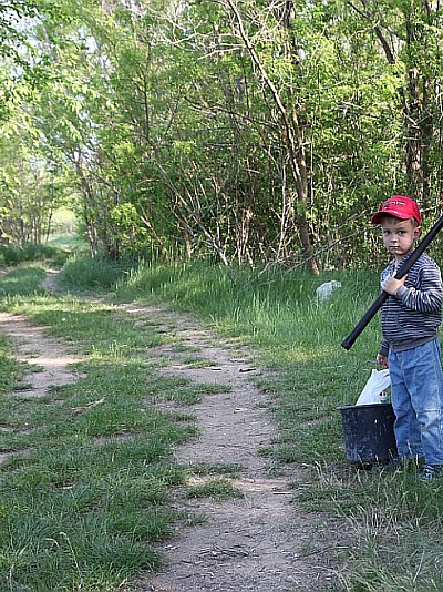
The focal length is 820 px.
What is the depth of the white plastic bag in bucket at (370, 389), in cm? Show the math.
Edge pixels: (386, 369), (369, 404)
Real span ≈ 22.2 cm
Span in pixels = √((386 - 369)² + (404 - 369)²) = 39 px
Distance from the camera = focal length · real span / span in pixels = 820 · 22.2 / 39 = 466.8 cm
